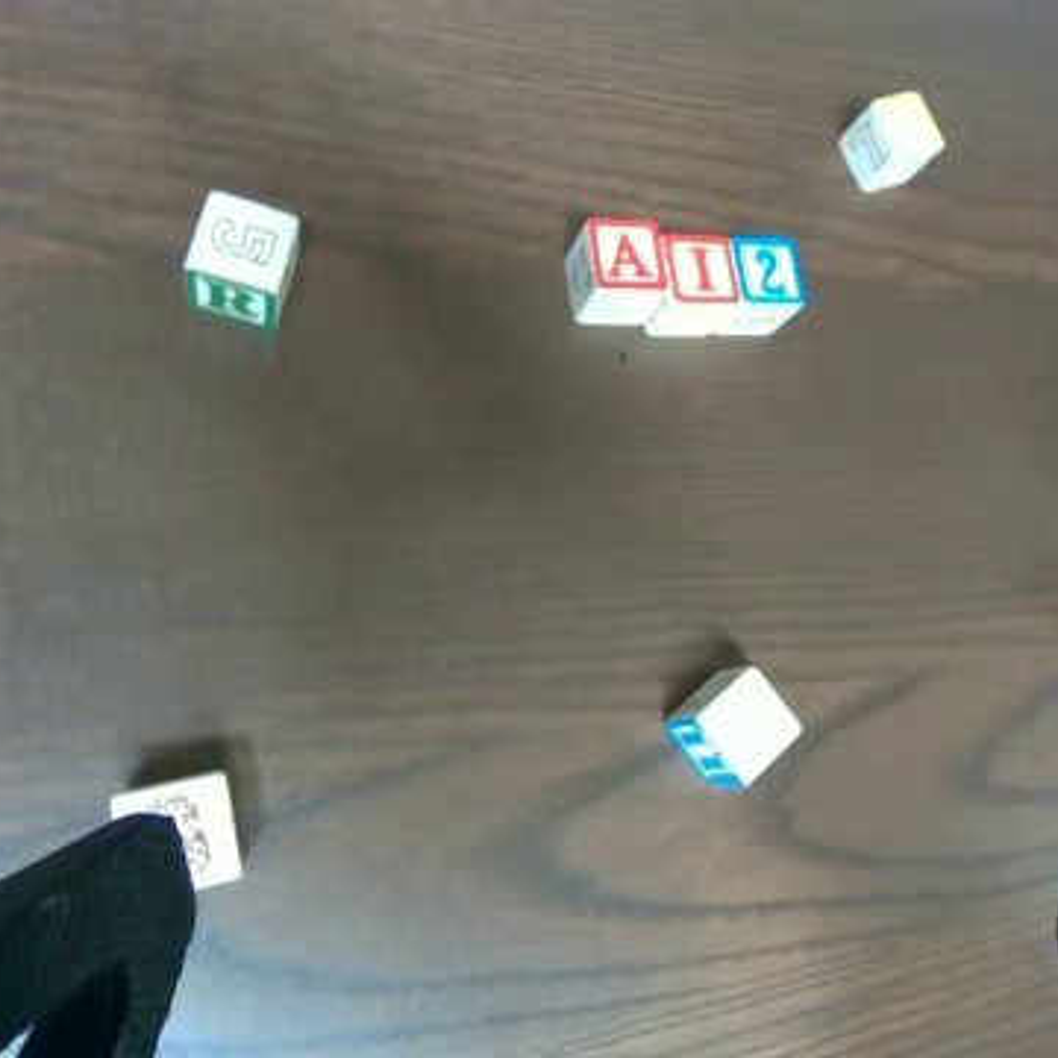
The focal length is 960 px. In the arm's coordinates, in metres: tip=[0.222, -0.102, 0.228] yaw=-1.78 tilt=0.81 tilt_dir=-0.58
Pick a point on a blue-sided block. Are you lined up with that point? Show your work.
Blue-sided block: pixel (771, 274)
Going straight down, the gripper lands at: (351, 825)
Offset right in the image ≈ 0.142 m
Offset up in the image ≈ 0.213 m
Image right, in the arm's axes = (cos(yaw), sin(yaw)) = (cos(-1.78), sin(-1.78)) = (-0.208, -0.978)
Image up, in the arm's axes = (-sin(yaw), cos(yaw)) = (0.978, -0.208)
Move = offset right * image right + offset up * image up = 0.142 * (-0.208, -0.978) + 0.213 * (0.978, -0.208) = (0.179, -0.183) m
Target = tip + move = (0.222, -0.102) + (0.179, -0.183) = (0.401, -0.285) m
Length of the move = sqrt(0.179^2 + (-0.183)^2) = 0.256 m
Lined up (within 0.02 m)? 0.256 >= 0.02, so no
